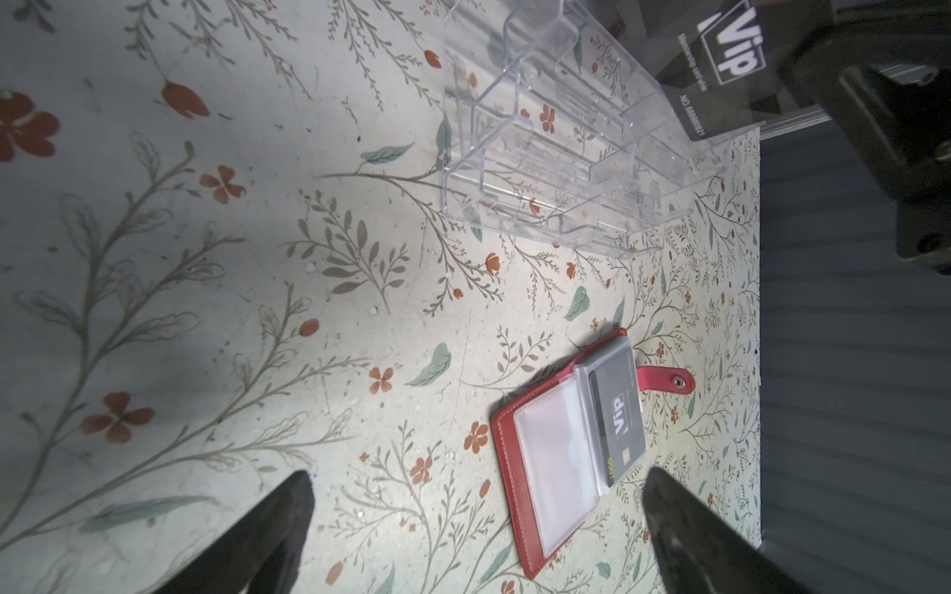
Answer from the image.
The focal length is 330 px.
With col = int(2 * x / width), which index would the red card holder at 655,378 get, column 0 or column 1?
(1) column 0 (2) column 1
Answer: (2) column 1
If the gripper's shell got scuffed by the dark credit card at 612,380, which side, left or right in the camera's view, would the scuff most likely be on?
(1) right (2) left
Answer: (1) right
